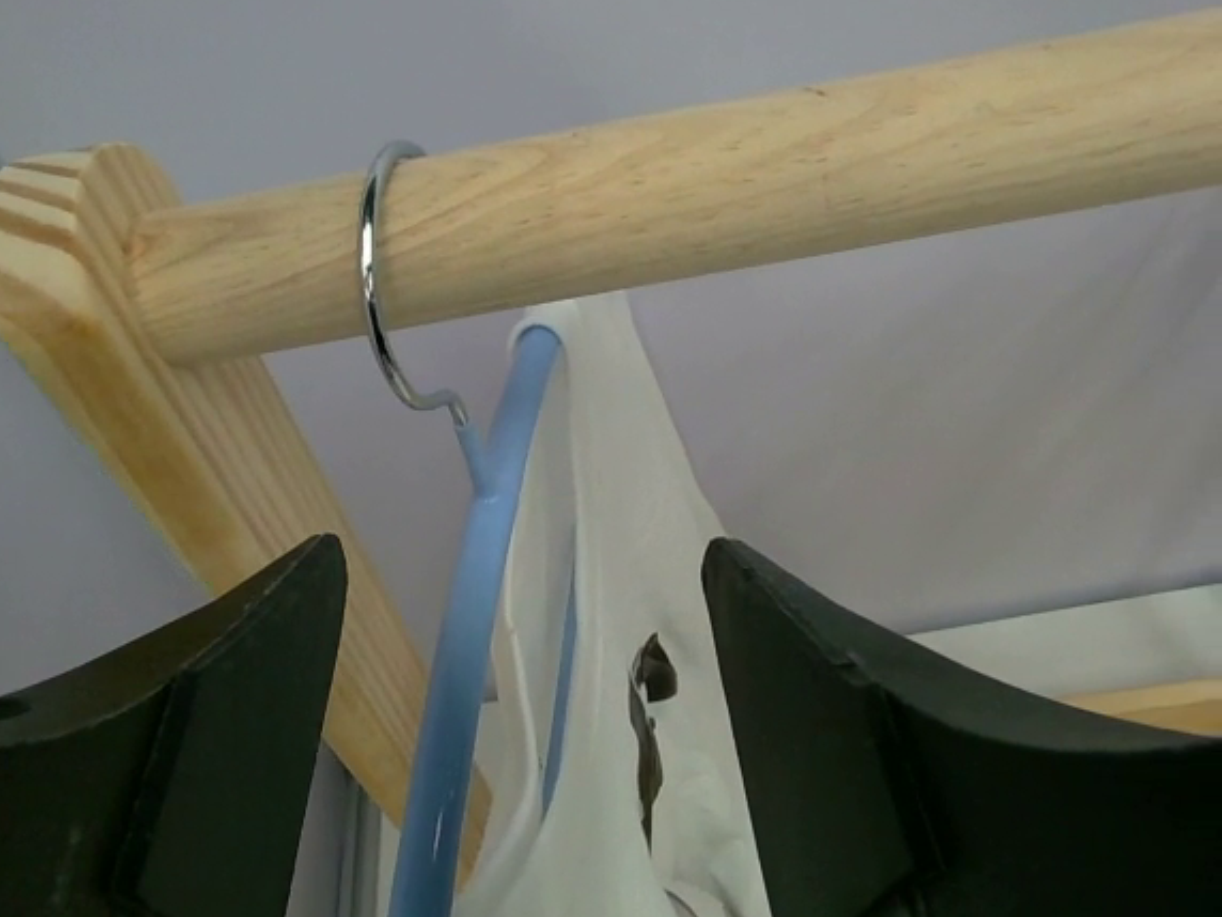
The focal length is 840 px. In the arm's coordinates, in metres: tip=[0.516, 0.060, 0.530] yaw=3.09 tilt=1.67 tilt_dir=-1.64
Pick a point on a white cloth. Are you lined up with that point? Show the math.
White cloth: at (569, 881)
Spot straight below the gripper: (615, 867)
Error right in the picture ≈ -0.010 m
Error up in the picture ≈ -0.014 m
Picture right, in the arm's axes = (cos(yaw), sin(yaw)) = (cos(3.09), sin(3.09)) = (-0.999, 0.052)
Picture up, in the arm's axes = (-sin(yaw), cos(yaw)) = (-0.052, -0.999)
Move = error right × picture right + error up × picture up = -0.010 × (-0.999, 0.052) + (-0.014) × (-0.052, -0.999) = (0.011, 0.013) m
Goal = tip + move = (0.516, 0.060) + (0.011, 0.013) = (0.527, 0.073) m
Length of the move = √(0.011² + 0.013²) = 0.017 m
Lined up (within 0.02 m)? 0.017 < 0.02, so yes
